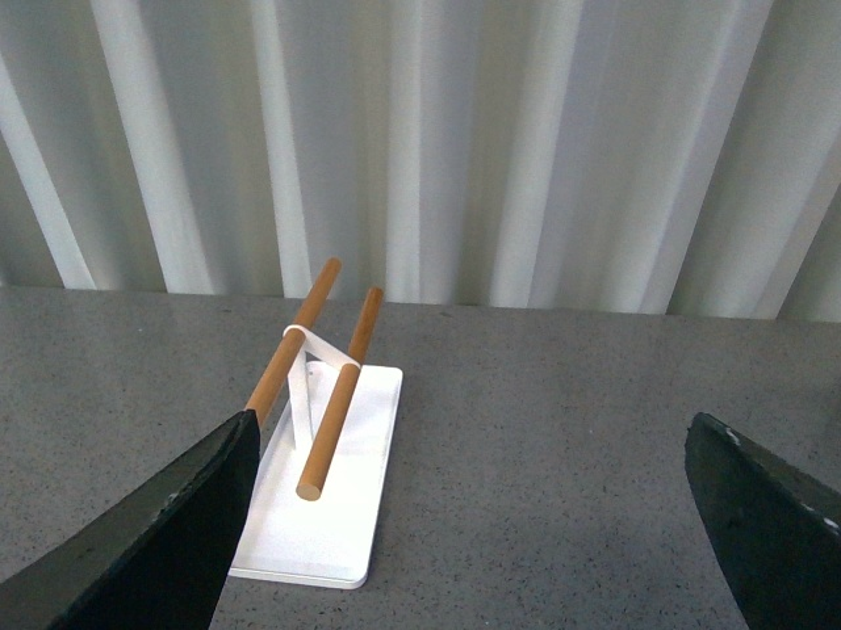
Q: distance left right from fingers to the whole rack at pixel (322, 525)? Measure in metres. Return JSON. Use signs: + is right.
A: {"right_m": -0.083}
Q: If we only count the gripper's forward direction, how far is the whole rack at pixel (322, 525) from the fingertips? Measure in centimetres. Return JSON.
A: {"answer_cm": 19.2}
